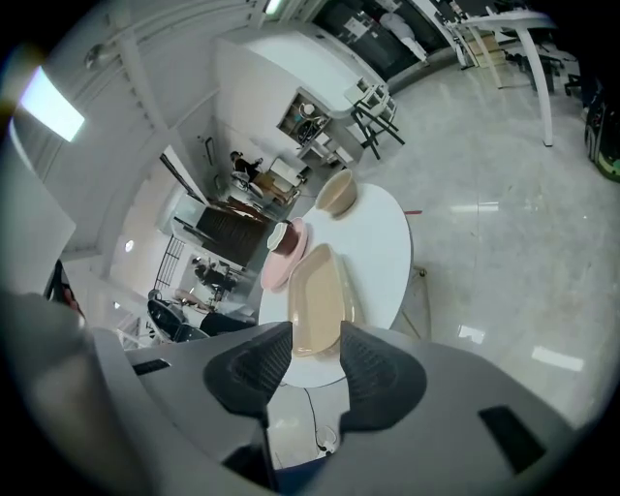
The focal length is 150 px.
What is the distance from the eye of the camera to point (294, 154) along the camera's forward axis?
2.984m

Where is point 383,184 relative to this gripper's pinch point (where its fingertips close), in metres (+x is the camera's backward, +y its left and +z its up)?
(-1.296, -0.761, 0.760)

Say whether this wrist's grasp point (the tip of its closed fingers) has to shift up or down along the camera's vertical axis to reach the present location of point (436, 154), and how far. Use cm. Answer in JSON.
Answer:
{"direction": "up", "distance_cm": 93.2}

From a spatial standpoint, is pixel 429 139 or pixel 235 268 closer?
pixel 429 139

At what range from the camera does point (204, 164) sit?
3.560 m

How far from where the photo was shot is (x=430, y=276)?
716mm

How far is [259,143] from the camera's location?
2.998 m

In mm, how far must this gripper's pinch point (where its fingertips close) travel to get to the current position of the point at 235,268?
4639

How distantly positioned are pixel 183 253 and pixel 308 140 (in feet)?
24.247

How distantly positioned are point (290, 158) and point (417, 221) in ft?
10.732

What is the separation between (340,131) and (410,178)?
1422 millimetres

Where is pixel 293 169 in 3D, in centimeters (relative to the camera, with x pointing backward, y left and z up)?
(-281.2, 40.5, 170.3)

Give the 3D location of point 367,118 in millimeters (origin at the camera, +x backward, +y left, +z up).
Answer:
(-1309, -643, 1541)

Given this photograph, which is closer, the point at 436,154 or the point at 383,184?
the point at 436,154

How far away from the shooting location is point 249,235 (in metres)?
4.709

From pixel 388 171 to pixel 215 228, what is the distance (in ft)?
20.676

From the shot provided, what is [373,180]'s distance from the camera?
1.565 meters

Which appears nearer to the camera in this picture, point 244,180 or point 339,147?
point 339,147

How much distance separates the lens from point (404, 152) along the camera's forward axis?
1.318 metres

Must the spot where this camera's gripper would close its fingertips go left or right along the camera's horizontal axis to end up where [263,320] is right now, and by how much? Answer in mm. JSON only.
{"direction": "left", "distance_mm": 158}

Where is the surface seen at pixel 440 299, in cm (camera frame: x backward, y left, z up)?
(-61.7, -68.4, -26.4)

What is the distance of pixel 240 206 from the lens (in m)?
3.958

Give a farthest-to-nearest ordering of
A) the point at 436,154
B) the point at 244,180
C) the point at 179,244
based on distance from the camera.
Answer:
the point at 179,244, the point at 244,180, the point at 436,154

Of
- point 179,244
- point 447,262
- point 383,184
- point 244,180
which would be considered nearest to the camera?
point 447,262

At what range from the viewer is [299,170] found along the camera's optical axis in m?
3.481

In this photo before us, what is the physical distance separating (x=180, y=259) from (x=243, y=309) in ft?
20.902

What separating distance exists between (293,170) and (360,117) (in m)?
1.713
